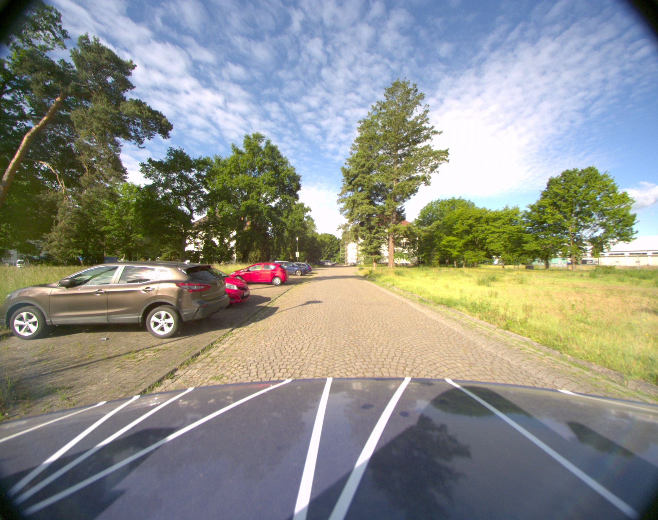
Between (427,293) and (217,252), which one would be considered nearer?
(427,293)

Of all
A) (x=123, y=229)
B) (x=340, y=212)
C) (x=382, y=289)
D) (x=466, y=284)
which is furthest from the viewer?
(x=123, y=229)

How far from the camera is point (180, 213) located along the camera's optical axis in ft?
98.4

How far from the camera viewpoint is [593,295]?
33.9 feet

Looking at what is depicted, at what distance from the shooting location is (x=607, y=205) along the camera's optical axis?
22624 millimetres

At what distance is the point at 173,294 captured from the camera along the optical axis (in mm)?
4689

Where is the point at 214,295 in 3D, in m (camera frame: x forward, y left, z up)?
(5.56, 2.78, -0.78)

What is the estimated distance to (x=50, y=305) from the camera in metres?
4.58

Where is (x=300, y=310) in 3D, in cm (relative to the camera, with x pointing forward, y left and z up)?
(784, 100, -162)

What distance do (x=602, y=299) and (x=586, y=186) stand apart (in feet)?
83.6

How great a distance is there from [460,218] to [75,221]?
48.3 meters

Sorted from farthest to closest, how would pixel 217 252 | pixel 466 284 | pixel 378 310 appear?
pixel 217 252
pixel 466 284
pixel 378 310

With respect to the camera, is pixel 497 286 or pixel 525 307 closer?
pixel 525 307

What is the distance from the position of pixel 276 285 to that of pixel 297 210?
3993 centimetres

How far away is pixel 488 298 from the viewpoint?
9226 millimetres

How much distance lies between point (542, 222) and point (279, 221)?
39.0 m

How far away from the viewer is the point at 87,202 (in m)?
19.8

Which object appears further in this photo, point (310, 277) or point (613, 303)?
point (310, 277)

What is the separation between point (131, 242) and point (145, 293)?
175ft

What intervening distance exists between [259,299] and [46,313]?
20.6ft

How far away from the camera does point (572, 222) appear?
76.8 ft

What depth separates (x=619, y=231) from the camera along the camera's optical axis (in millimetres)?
21455

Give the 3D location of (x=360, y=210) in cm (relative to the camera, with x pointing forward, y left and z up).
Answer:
(3423, -440, 765)
